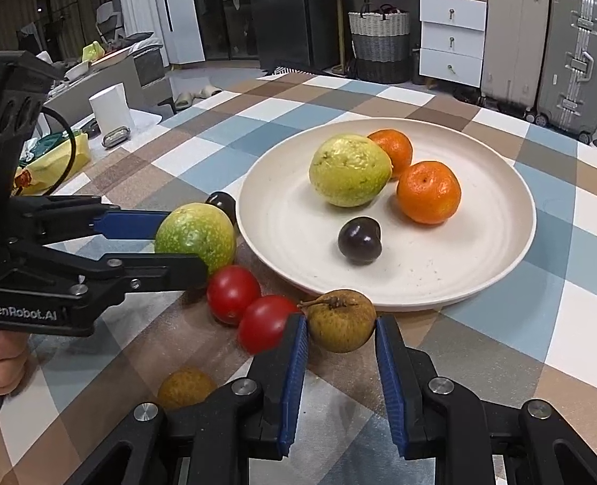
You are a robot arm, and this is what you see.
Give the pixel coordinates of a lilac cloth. no lilac cloth in view
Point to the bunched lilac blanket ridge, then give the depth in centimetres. not in this picture
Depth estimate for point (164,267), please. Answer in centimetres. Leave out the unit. 15.6
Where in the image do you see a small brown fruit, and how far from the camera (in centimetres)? (341,320), 12.0 centimeters
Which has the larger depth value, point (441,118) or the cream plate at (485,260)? point (441,118)
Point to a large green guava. (195,237)
